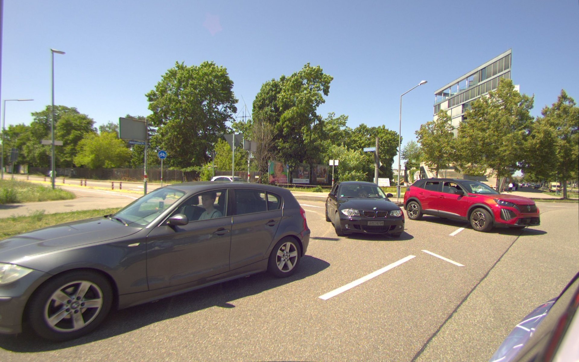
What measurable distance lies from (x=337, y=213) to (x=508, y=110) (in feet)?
107

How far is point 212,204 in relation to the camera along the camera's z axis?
164 inches

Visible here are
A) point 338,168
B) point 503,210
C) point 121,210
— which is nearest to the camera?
point 121,210

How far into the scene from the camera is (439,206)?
10.2 metres

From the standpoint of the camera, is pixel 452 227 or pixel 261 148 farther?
pixel 261 148

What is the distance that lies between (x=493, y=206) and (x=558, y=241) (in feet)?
5.27

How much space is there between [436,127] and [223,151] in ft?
88.3

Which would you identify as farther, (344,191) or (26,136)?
(26,136)

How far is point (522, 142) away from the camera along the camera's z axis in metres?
30.9

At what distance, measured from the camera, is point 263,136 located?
37.3m

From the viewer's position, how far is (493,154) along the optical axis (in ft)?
109

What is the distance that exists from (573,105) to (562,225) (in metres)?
37.1

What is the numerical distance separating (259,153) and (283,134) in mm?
4981

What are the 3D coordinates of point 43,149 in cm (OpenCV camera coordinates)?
(-4926, -548, 6091)

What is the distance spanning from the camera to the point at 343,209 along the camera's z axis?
7666mm

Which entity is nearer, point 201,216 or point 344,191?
point 201,216

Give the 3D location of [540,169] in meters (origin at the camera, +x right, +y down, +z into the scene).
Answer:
(26.79, -0.83, 31.49)

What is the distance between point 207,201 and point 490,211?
8296 millimetres

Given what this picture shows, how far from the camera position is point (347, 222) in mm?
7526

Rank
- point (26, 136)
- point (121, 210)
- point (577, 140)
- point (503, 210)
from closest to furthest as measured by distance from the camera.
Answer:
point (121, 210) < point (503, 210) < point (577, 140) < point (26, 136)

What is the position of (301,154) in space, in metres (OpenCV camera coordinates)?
(2.07, -2.96, 38.99)

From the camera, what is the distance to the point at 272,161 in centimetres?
3649

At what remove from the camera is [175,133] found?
151 feet
